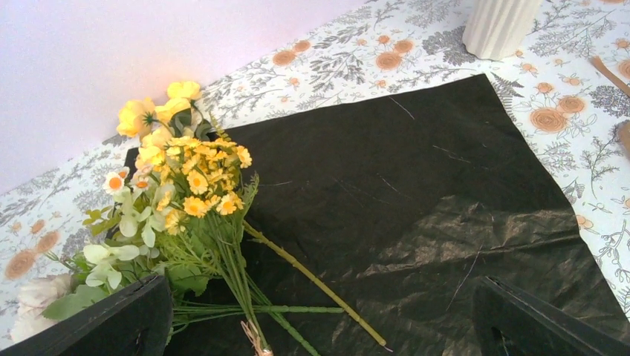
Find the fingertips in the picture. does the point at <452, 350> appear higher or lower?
lower
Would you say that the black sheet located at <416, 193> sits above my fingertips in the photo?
yes
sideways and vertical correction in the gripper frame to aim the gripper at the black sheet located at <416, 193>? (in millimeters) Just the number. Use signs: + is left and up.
-114, -107
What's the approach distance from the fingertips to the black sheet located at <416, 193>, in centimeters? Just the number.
26.8
